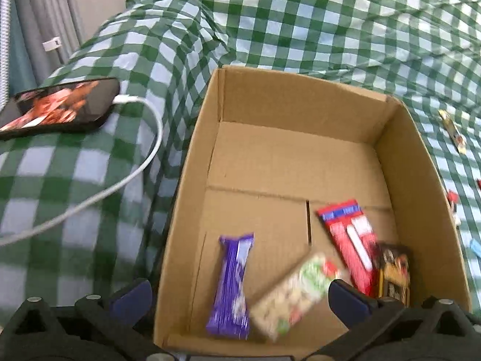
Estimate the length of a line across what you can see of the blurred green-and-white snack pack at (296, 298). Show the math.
Physical size: about 4.1 cm
Edge pixels: (280, 280), (308, 311)
Size in pixels = sqrt((308 - 280)^2 + (311 - 280)^2) = 42 px
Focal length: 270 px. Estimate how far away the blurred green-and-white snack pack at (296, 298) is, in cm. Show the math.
Distance = focal length * physical size / size in pixels = 270 * 4.1 / 42 = 26.4 cm
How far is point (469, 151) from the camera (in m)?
0.469
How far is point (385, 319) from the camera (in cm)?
7.7
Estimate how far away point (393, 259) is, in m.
0.280
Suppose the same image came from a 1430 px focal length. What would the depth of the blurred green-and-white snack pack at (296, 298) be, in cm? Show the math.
Distance = focal length * physical size / size in pixels = 1430 * 4.1 / 42 = 139.6 cm
